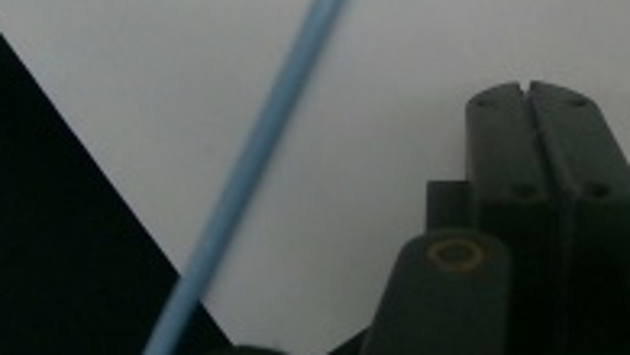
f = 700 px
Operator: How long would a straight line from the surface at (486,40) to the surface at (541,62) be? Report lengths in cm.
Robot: 1.0cm
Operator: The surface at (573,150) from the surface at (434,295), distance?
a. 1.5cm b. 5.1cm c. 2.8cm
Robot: c.
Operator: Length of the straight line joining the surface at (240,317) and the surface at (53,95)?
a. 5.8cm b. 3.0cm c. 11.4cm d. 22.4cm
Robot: a.
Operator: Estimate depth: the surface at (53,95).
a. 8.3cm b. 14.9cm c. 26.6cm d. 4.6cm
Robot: b.
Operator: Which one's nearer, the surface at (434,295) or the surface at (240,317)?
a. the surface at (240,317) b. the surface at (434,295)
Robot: b.
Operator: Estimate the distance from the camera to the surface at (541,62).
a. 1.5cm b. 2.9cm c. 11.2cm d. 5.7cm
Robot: c.
